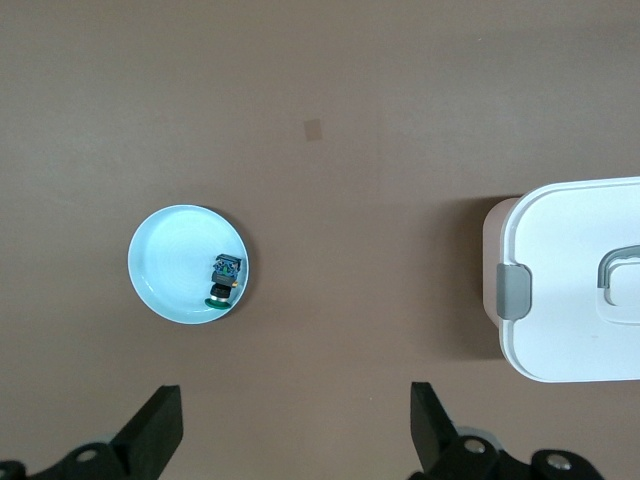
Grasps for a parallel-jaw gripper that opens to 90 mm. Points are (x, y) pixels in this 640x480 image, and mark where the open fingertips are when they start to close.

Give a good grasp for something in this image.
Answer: [[206, 290], [225, 319]]

